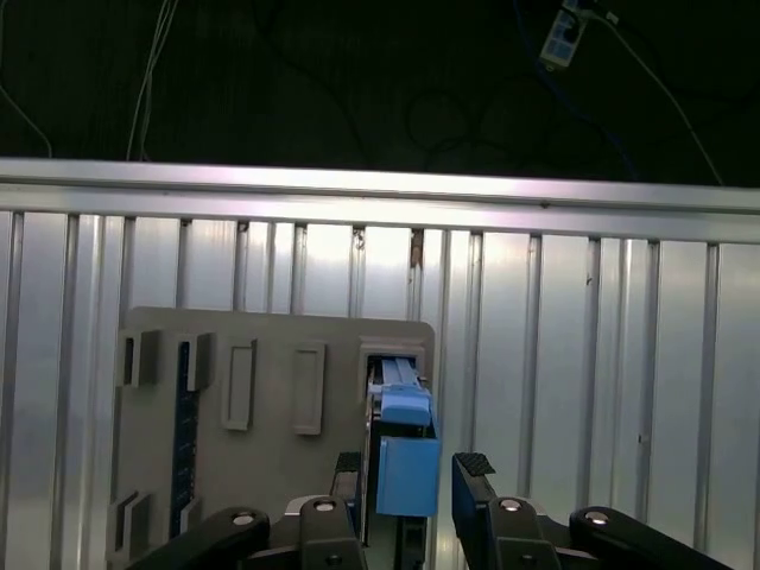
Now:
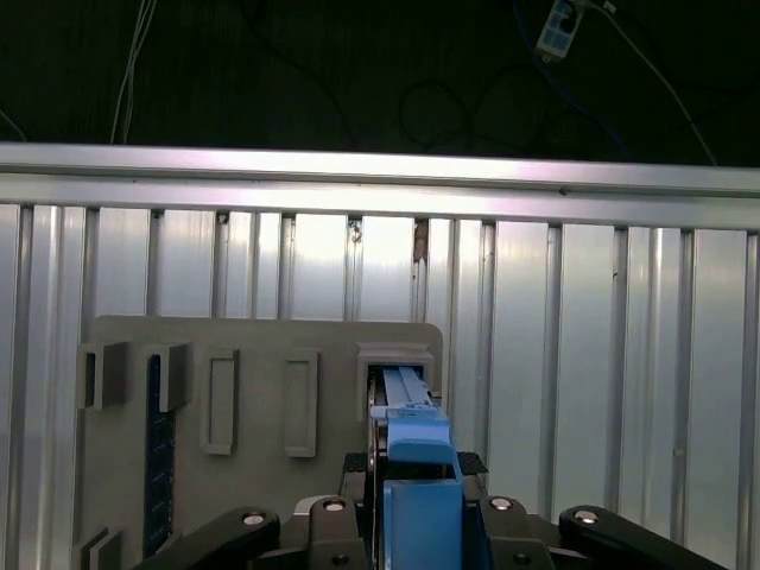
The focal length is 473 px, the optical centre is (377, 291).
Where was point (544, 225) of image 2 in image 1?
[526, 235]
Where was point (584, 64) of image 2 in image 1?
[587, 73]
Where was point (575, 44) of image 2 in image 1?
[578, 53]
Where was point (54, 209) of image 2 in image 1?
[96, 218]
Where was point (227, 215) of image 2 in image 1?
[247, 224]
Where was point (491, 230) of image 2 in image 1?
[479, 240]
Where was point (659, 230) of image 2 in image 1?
[629, 242]
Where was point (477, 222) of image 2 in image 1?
[467, 232]
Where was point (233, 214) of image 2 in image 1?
[252, 223]
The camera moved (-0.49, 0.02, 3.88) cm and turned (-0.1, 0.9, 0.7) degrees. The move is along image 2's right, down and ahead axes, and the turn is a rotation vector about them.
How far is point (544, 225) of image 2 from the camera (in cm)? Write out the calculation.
Match in image 1: (526, 235)
Lens distortion: small
Without the rotation = (526, 235) rotated by (0.1, -0.9, -0.7) degrees = (517, 233)
Disparity in x = 517 − 544 = -27 px
Pixels from centre = 517 − 377 = 140 px
Depth = (focal length × move right − pixels from centre × move ahead) ÷ disparity = (473 × (-0.49) − 140 × 3.88) ÷ (-27) = (-231.77 − 543.2) ÷ (-27) = -774.97 ÷ (-27) = 28.7 cm
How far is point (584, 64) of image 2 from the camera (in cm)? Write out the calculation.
Match in image 1: (587, 73)
Lens distortion: small
Without the rotation = (587, 73) rotated by (0.1, -0.9, -0.7) degrees = (576, 71)
Disparity in x = 576 − 584 = -8 px, too small to triangulate
Depth ≈ 111.5 cm
